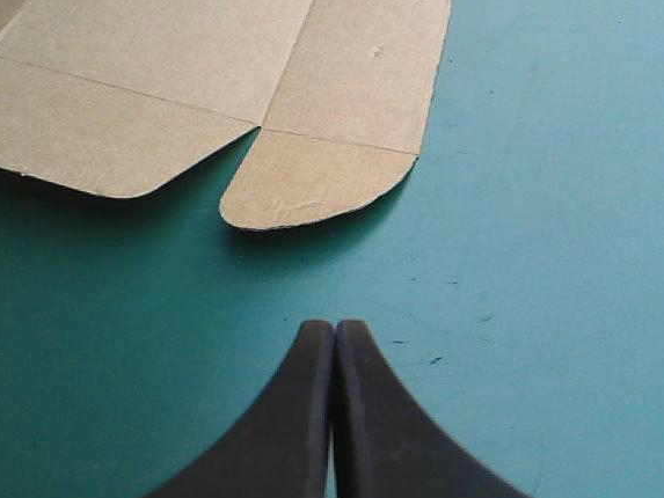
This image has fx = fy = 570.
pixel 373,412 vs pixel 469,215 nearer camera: pixel 373,412
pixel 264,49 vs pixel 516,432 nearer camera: pixel 516,432
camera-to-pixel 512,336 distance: 11 inches
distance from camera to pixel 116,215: 12 inches
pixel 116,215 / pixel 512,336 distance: 9 inches
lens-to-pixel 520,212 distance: 12 inches
